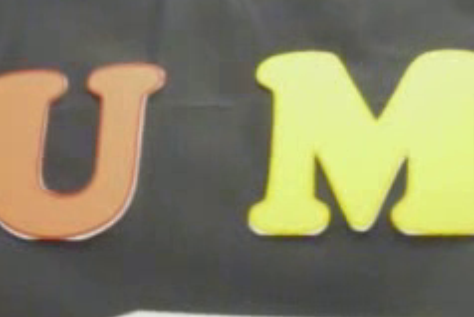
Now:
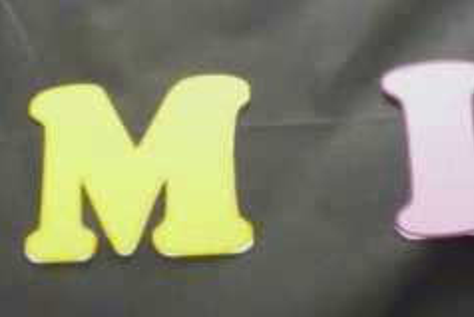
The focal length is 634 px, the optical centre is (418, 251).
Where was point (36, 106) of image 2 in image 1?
[264, 71]
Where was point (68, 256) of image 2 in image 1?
[297, 229]
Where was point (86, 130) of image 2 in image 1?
[320, 99]
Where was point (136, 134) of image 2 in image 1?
[375, 106]
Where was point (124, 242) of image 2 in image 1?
[360, 217]
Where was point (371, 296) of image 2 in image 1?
out of view
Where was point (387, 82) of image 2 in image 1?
out of view
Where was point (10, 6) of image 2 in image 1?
out of view
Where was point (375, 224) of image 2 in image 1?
out of view
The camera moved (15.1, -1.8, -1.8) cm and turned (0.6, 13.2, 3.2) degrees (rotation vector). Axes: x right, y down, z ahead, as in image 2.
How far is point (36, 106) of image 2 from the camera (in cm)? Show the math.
In image 1: (264, 71)
Lens distortion: too large to triangulate
Estimated depth ≈ 83.4 cm
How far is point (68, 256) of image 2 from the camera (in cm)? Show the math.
In image 1: (297, 229)
Lens distortion: too large to triangulate
Estimated depth ≈ 83.6 cm
